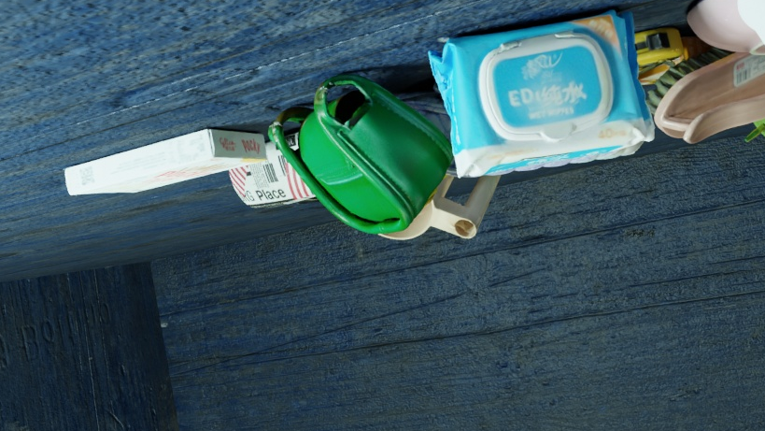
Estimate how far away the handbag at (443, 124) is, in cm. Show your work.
Edge pixels: (397, 96), (625, 156)
Real span ~ 20.0 cm
Span in the image = sqrt((625 - 397)**2 + (156 - 96)**2) = 236 px
Focal length ~ 860 px
Depth = focal length * real span / span in the image = 860 * 20.0 / 236 = 72.9 cm
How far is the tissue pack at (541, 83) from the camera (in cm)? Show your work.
Edge pixels: (447, 113), (638, 80)
Real span ~ 12.8 cm
Span in the image = sqrt((638 - 447)**2 + (113 - 80)**2) = 194 px
Depth = focal length * real span / span in the image = 860 * 12.8 / 194 = 56.7 cm
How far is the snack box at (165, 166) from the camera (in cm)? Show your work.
Edge pixels: (66, 187), (264, 138)
Real span ~ 18.2 cm
Span in the image = sqrt((264 - 66)**2 + (187 - 138)**2) = 204 px
Depth = focal length * real span / span in the image = 860 * 18.2 / 204 = 76.7 cm
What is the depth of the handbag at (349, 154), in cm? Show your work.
Edge pixels: (284, 111), (415, 218)
Real span ~ 12.8 cm
Span in the image = sqrt((415 - 284)**2 + (218 - 111)**2) = 169 px
Depth = focal length * real span / span in the image = 860 * 12.8 / 169 = 65.1 cm
